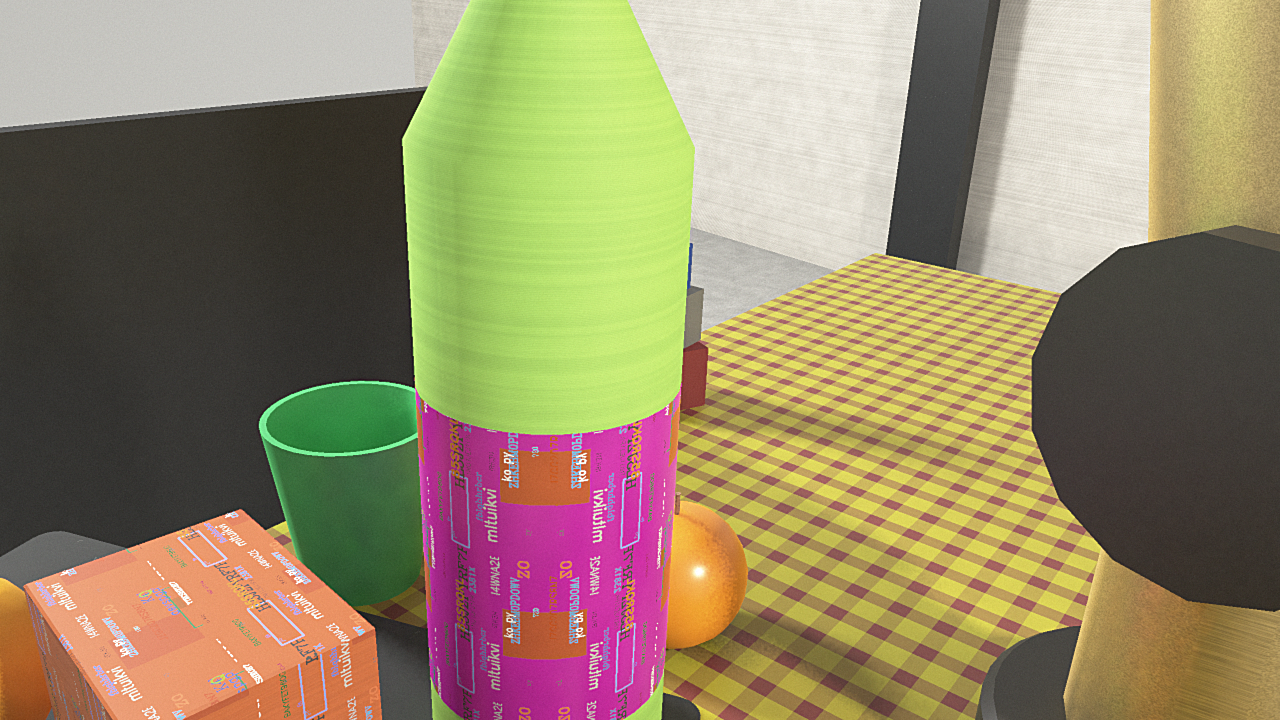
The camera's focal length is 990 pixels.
If I'm looking through this camera, how far away is the cup at (x=350, y=493), in inches? Answer in JSON.
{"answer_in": 16.9}
If I'm looking through this camera, how far away is the surface at (x=822, y=95), in inches? Answer in JSON.
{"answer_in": 131.6}
If I'm looking through this camera, how far away is the surface at (x=638, y=2), in inches? Answer in JSON.
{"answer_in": 152.6}
If I'm looking through this camera, how far away is the surface at (x=1052, y=335), in inches? Answer in JSON.
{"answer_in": 12.0}
